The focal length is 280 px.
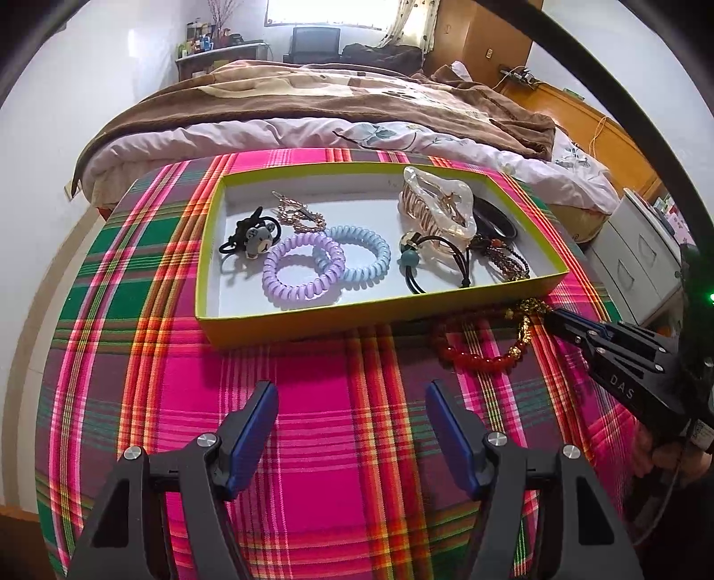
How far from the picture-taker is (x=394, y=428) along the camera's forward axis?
13.6 centimetres

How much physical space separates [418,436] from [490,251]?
16.2 cm

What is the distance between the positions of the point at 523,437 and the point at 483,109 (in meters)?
1.62

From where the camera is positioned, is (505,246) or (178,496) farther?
(505,246)

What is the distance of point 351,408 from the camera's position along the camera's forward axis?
14.0cm

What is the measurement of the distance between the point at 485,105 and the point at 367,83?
2.289 feet

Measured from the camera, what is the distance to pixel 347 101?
0.62 m

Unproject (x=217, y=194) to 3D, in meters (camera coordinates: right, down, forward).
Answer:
(-0.109, -0.094, 0.185)

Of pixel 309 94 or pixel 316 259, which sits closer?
pixel 316 259

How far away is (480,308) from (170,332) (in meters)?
0.21

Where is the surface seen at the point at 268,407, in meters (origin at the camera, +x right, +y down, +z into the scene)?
(-0.035, 0.039, 0.105)

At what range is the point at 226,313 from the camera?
0.524 feet

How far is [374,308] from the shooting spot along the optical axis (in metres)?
0.14

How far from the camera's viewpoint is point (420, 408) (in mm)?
144

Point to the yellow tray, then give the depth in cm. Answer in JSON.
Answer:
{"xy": [313, 319], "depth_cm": 14.0}

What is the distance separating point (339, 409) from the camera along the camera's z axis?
0.455 ft

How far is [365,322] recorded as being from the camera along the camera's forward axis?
0.16m
